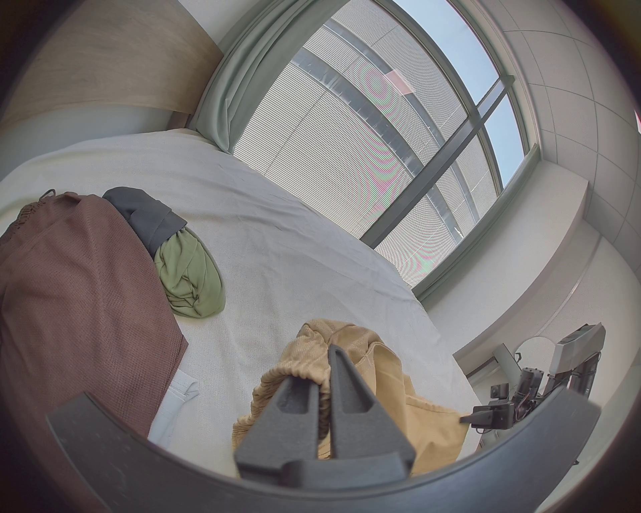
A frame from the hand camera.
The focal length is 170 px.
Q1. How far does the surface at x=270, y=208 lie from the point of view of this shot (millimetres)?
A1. I'd say 633 millimetres.

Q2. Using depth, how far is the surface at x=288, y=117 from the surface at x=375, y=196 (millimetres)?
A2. That's roughly 880 millimetres.

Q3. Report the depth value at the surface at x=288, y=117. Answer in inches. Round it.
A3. I'd say 34 inches.

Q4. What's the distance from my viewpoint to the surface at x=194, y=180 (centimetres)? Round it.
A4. 41 centimetres.

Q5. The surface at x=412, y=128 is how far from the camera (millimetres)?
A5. Maybe 1047 millimetres.

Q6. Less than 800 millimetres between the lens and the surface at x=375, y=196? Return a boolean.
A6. false

